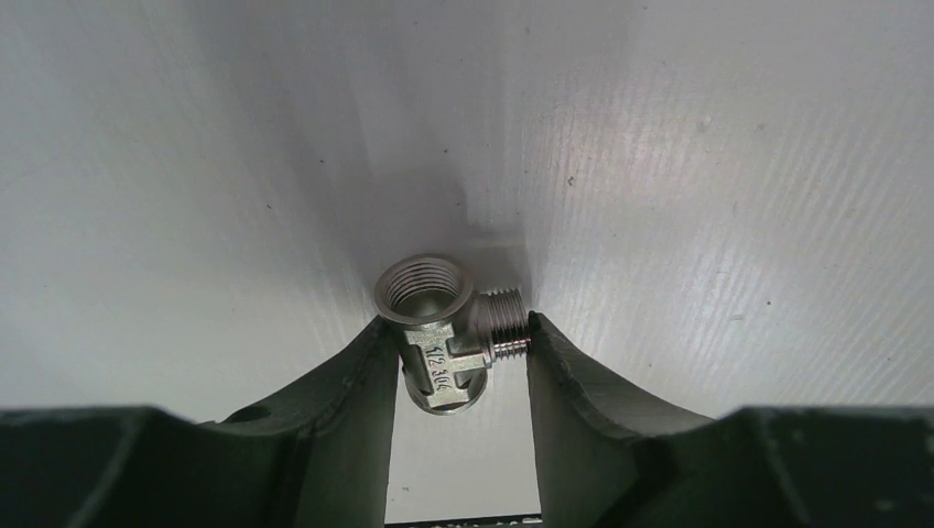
[request] Does the width of the small grey metal fitting near x=462, y=327 exceed 2.8 inches? (Y/N)
[reply] N
[request] Depth of the small grey metal fitting near x=462, y=327 from the viewer? A rough figure will do.
[reply] 5 inches
